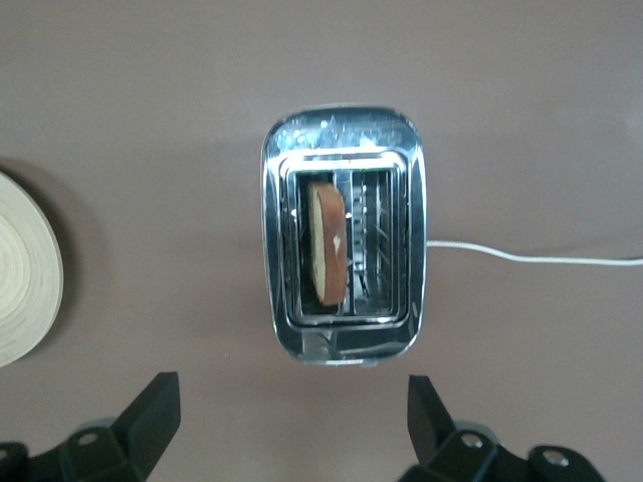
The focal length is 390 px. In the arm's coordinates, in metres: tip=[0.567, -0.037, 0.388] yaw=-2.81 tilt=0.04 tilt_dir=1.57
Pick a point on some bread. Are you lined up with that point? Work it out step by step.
Bread: at (328, 257)
Where the gripper would land: (312, 273)
Error right in the picture: about 0.014 m
Error up in the picture: about 0.024 m
Picture right, in the arm's axes = (cos(yaw), sin(yaw)) = (cos(-2.81), sin(-2.81)) = (-0.946, -0.326)
Picture up, in the arm's axes = (-sin(yaw), cos(yaw)) = (0.326, -0.946)
Move = error right * picture right + error up * picture up = 0.014 * (-0.946, -0.326) + 0.024 * (0.326, -0.946) = (-0.005, -0.027) m
Target = tip + move = (0.567, -0.037) + (-0.005, -0.027) = (0.562, -0.064) m
Distance to move = sqrt((-0.005)^2 + (-0.027)^2) = 0.027 m
Lined up (within 0.02 m)? 0.027 >= 0.02, so no
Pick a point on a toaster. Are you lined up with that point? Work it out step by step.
Toaster: at (347, 336)
Where the gripper would land: (312, 273)
Error right in the picture: about 0.032 m
Error up in the picture: about -0.066 m
Picture right, in the arm's axes = (cos(yaw), sin(yaw)) = (cos(-2.81), sin(-2.81)) = (-0.946, -0.326)
Picture up, in the arm's axes = (-sin(yaw), cos(yaw)) = (0.326, -0.946)
Move = error right * picture right + error up * picture up = 0.032 * (-0.946, -0.326) + (-0.066) * (0.326, -0.946) = (-0.052, 0.052) m
Target = tip + move = (0.567, -0.037) + (-0.052, 0.052) = (0.515, 0.015) m
Distance to move = sqrt((-0.052)^2 + 0.052^2) = 0.074 m
Lined up (within 0.02 m)? 0.074 >= 0.02, so no
